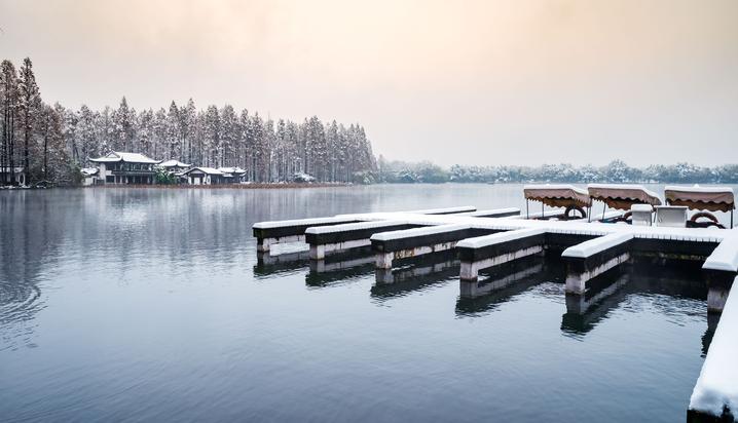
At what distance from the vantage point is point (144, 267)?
19234mm

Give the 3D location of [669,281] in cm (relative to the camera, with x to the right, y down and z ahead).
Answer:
(977, 229, 1745)

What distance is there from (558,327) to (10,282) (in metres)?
15.6

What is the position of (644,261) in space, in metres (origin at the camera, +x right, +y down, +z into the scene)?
(10.11, 1.83, 19.67)

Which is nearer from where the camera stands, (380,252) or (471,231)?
(380,252)

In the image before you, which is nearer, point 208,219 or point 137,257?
point 137,257

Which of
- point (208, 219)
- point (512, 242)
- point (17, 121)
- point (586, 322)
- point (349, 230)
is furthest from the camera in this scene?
point (17, 121)

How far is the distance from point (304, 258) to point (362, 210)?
28136 millimetres

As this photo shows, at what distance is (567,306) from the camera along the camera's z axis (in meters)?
14.1

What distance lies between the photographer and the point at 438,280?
17.6m

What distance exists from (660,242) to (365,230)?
35.3ft

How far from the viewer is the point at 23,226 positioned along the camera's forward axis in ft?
101

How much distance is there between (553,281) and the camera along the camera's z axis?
1762cm

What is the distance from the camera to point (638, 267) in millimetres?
19438

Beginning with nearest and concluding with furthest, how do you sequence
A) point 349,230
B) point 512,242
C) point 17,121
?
point 512,242
point 349,230
point 17,121

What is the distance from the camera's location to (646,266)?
64.4ft

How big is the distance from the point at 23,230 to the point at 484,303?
26.1 meters

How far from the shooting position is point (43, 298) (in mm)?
14336

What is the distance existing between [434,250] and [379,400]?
40.2 ft

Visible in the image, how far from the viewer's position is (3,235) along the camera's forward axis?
2664 centimetres

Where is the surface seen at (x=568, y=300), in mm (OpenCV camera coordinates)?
(5435, 2417, 14602)

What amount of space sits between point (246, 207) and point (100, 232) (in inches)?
895

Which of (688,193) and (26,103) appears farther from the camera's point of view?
(26,103)
